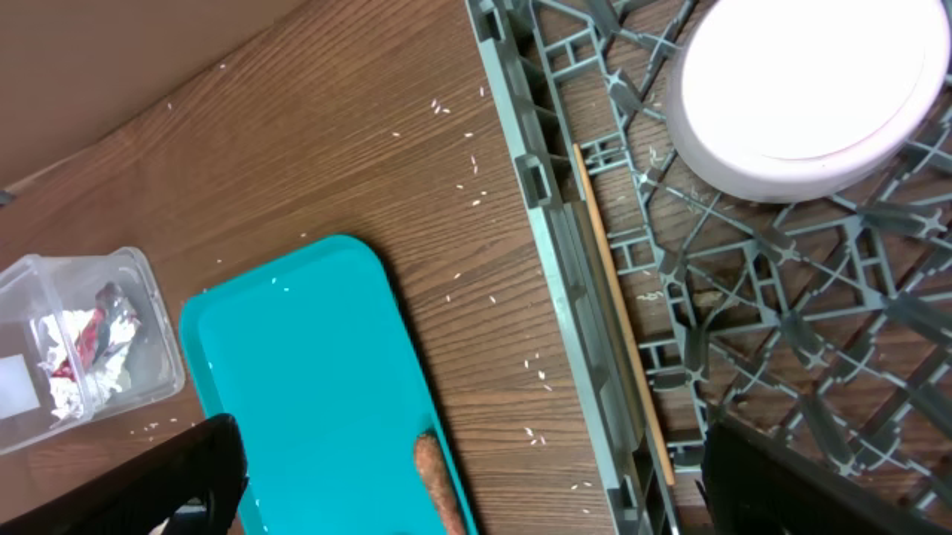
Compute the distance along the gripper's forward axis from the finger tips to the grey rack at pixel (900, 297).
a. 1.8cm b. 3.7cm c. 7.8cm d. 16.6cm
d.
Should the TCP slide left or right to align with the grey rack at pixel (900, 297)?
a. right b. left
a.
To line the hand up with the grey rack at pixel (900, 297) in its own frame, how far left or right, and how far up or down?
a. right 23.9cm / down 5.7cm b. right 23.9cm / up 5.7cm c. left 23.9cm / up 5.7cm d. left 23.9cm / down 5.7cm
a.
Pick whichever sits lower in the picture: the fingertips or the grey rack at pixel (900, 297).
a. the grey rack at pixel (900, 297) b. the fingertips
b.
